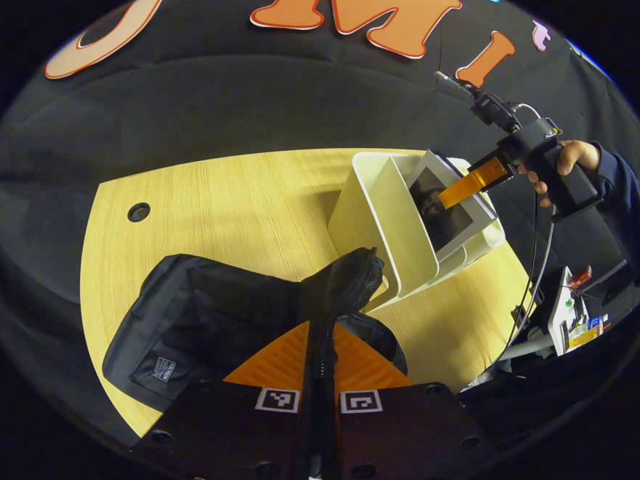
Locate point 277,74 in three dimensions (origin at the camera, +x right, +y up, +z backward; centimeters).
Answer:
(-8.2, 36.6, -34.1)

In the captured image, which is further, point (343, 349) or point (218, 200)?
point (218, 200)

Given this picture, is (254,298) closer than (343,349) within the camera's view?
No

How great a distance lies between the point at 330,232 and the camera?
19.60 inches

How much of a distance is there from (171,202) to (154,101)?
262mm

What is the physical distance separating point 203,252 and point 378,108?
583 millimetres

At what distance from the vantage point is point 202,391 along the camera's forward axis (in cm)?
5.9

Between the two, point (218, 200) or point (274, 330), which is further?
point (218, 200)

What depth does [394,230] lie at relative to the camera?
0.41 m

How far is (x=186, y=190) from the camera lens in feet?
1.55

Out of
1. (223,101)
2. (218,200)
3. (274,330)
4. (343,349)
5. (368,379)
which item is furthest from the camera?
(218,200)

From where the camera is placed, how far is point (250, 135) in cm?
49.7

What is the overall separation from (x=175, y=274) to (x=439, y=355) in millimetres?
541

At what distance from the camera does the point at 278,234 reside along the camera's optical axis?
18.47 inches

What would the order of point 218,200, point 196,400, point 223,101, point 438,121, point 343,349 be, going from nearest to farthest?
point 196,400 → point 343,349 → point 223,101 → point 218,200 → point 438,121

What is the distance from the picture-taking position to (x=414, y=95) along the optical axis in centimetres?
48.2

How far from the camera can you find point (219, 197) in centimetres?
48.3

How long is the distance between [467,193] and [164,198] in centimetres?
59.5

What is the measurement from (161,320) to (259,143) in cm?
50.4

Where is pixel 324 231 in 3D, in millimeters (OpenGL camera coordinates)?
(9, 21, -502)

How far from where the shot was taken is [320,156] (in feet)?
2.07

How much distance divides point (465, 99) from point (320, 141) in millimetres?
522

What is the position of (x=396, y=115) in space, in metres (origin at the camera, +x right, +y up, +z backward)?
(0.223, 0.409, -0.561)
